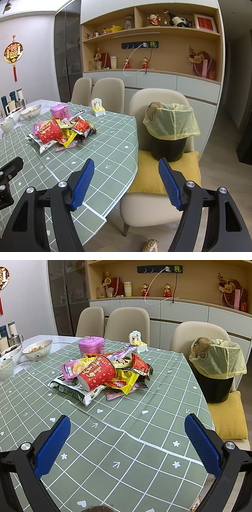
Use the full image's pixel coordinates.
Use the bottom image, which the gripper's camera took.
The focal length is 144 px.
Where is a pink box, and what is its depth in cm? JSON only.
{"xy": [91, 345], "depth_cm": 46.8}
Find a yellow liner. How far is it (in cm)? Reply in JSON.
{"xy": [217, 369], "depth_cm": 49.8}
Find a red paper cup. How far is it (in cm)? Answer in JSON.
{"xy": [97, 374], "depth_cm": 34.5}
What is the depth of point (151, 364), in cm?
51.3
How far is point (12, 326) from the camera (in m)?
0.813
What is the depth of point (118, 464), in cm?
22.5
